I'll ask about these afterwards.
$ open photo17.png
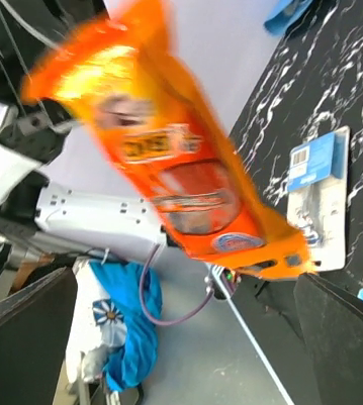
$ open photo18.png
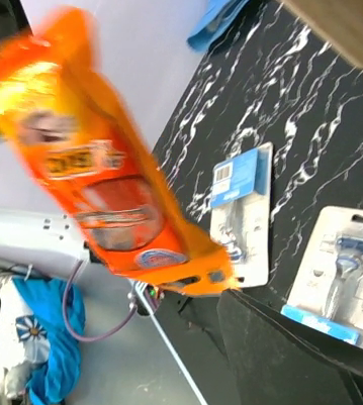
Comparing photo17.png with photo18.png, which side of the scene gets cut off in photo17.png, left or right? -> right
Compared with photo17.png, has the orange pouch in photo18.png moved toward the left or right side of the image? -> left
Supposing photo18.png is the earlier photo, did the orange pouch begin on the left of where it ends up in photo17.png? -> yes
